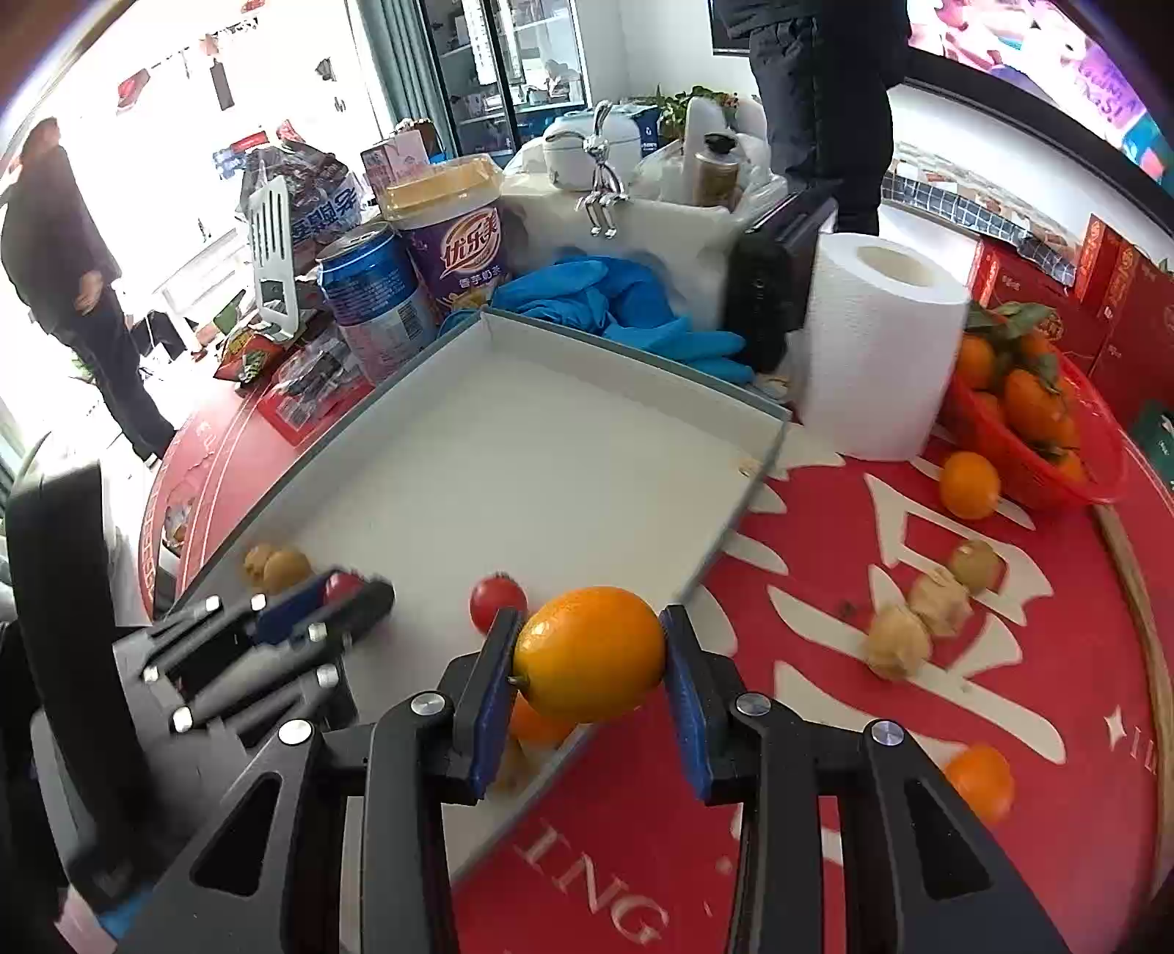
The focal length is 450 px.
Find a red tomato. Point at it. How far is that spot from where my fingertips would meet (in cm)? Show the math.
Where the fingertips would meet: pixel (595, 627), depth: about 12.9 cm
Red tomato: pixel (495, 594), depth: about 16.8 cm
Forward = object depth - fingertip depth = 16.8 - 12.9 = 3.9 cm
Right of the fingertips: about -3.8 cm
Down from the fingertips: about -0.1 cm
Total distance = sqrt(forward^2 + right^2 + down^2) = sqrt(3.9^2 + (-3.8)^2 + (-0.1)^2) = 5.4 cm
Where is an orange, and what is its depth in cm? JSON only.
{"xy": [968, 485], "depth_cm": 16.4}
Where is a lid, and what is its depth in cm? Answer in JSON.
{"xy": [450, 180], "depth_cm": 21.5}
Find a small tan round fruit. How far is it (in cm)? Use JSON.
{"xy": [976, 564], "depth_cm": 14.4}
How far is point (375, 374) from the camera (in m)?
0.283
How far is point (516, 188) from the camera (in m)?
0.268
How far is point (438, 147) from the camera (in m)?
1.512
